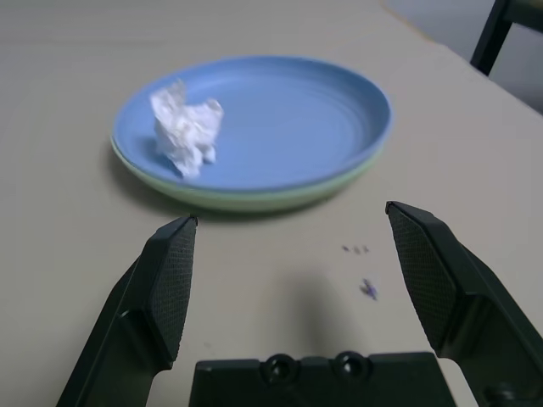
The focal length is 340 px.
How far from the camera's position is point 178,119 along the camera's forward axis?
0.677 feet

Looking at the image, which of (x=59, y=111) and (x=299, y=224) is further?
(x=59, y=111)

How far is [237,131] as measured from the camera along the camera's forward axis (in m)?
0.261

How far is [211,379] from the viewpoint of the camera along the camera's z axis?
0.204 feet

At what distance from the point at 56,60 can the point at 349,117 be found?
0.322 meters

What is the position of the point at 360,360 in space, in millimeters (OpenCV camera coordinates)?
(17, 30, 62)

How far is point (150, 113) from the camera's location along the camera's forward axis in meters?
0.244

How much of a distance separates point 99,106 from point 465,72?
40.6cm

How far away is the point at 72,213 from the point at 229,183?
3.75 inches

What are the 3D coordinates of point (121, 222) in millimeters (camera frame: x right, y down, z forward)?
(-85, 11, 193)

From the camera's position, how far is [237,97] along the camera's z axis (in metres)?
0.293

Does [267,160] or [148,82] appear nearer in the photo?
[267,160]

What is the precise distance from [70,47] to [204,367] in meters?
0.449

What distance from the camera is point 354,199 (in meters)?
0.219

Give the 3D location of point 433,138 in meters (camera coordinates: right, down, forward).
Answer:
(0.138, -0.054, 0.276)

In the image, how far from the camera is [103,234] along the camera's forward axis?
0.186 metres

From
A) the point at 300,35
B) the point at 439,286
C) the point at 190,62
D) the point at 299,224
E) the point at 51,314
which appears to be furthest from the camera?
the point at 300,35

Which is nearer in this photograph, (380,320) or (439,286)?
(439,286)

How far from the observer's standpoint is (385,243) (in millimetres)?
194

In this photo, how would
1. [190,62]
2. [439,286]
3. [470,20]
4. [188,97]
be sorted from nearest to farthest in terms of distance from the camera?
[439,286], [188,97], [190,62], [470,20]

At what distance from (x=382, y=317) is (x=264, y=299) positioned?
2.25 inches

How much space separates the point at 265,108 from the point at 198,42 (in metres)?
0.207

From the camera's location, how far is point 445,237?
0.310ft
